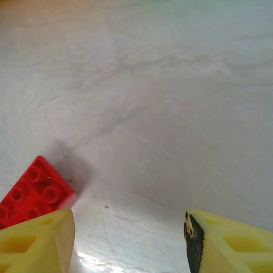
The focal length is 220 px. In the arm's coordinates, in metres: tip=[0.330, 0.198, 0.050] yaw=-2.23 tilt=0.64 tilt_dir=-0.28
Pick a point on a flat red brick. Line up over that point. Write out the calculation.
Flat red brick: at (28, 196)
Going straight down, the gripper lands at: (146, 205)
Error right in the image ≈ -0.066 m
Error up in the image ≈ 0.007 m
Image right, in the arm's axes = (cos(yaw), sin(yaw)) = (cos(-2.23), sin(-2.23)) = (-0.612, -0.790)
Image up, in the arm's axes = (-sin(yaw), cos(yaw)) = (0.790, -0.612)
Move = error right × image right + error up × image up = -0.066 × (-0.612, -0.790) + 0.007 × (0.790, -0.612) = (0.046, 0.048) m
Goal = tip + move = (0.330, 0.198) + (0.046, 0.048) = (0.376, 0.246) m
Distance to move = √(0.046² + 0.048²) = 0.066 m
Lined up before the move (within 0.02 m)? 0.066 ≥ 0.02, so no
